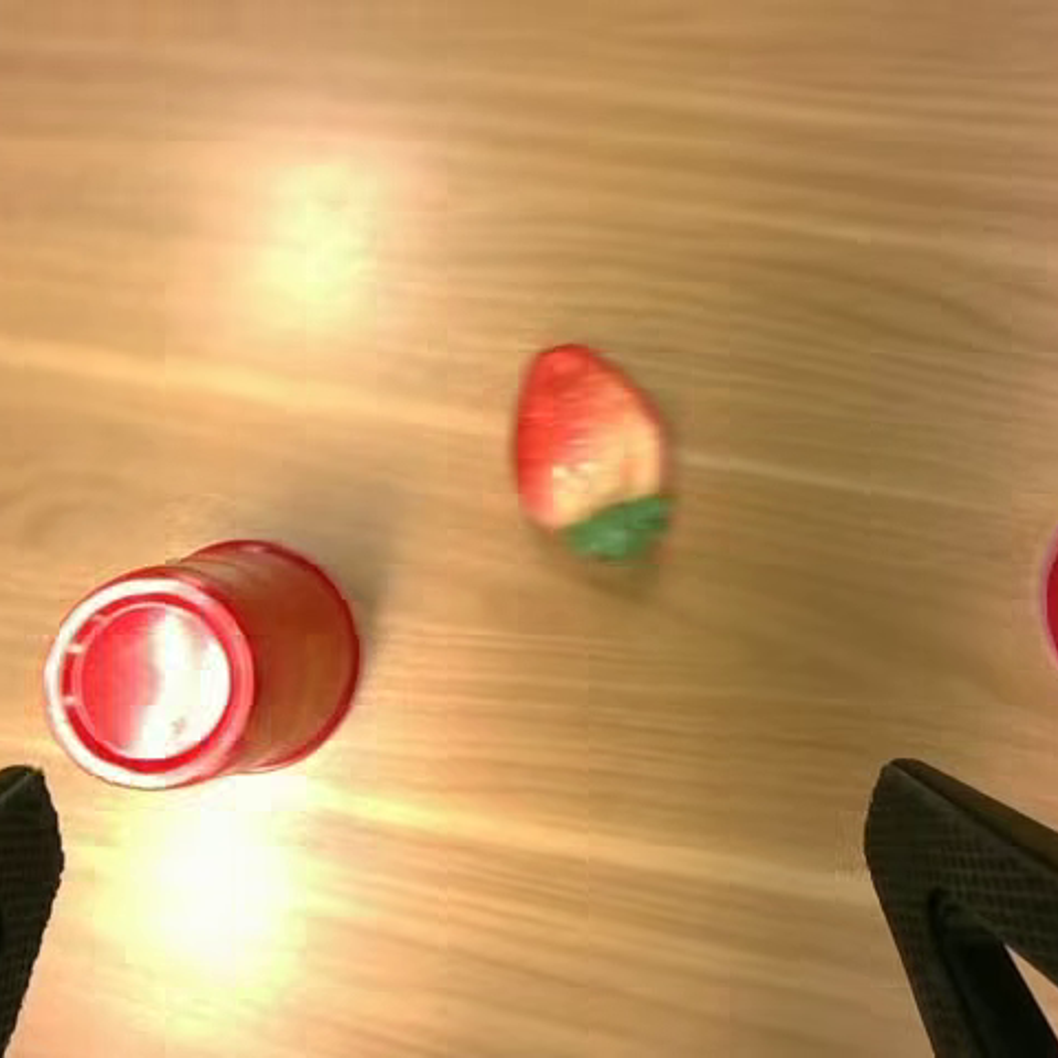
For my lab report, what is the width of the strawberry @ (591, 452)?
It's about 2.3 inches across.
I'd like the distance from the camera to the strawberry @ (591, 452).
Roughly 12.2 inches from the viewpoint.
